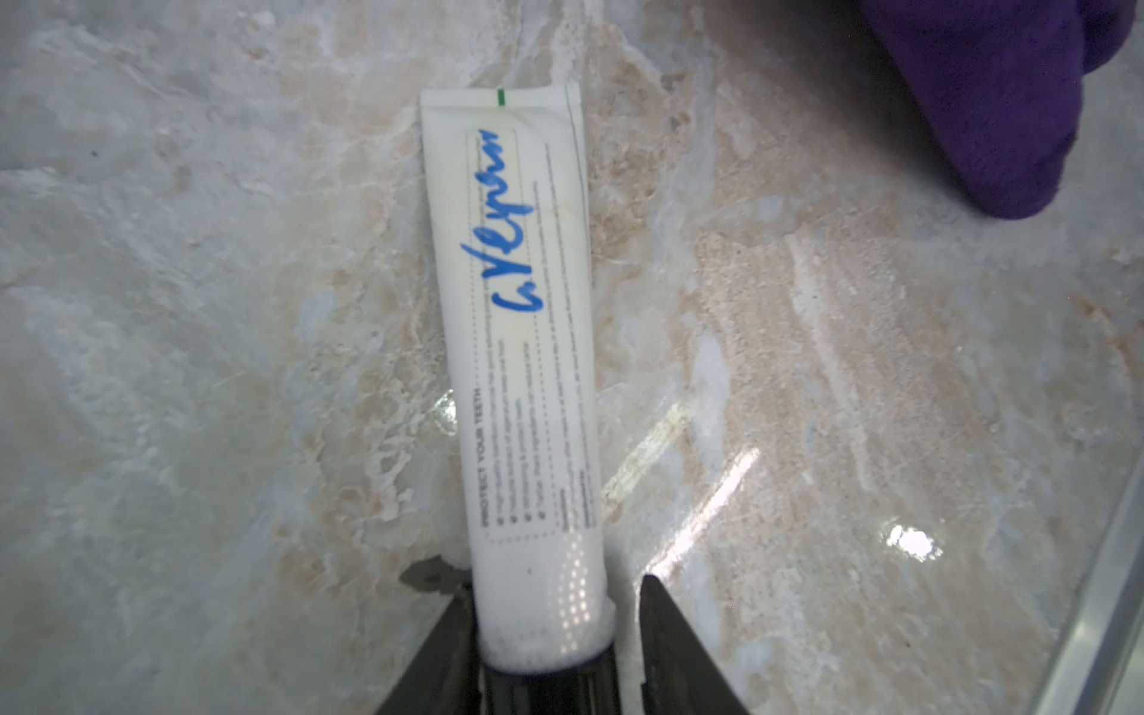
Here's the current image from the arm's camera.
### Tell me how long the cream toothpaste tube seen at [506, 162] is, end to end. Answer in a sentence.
My estimate is 5.6 inches.

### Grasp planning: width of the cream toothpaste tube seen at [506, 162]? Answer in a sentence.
It measures about 1.3 inches.

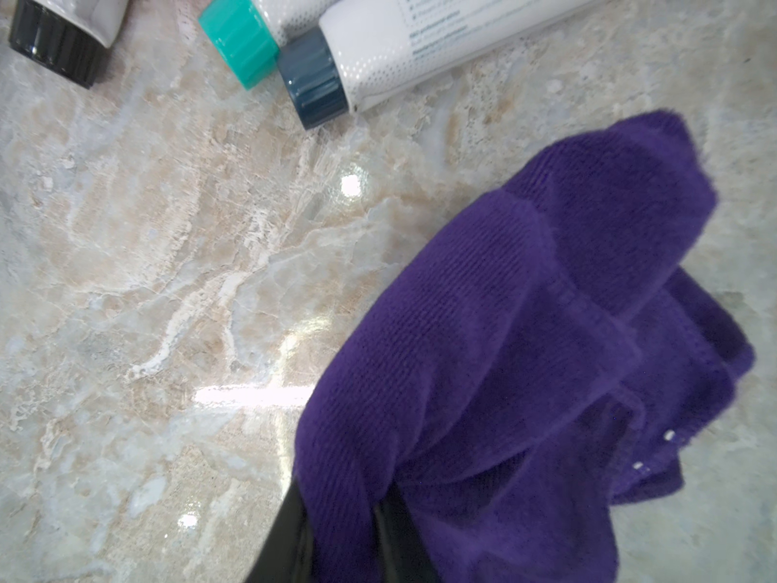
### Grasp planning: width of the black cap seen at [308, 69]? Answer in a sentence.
It measures about 0.7 inches.

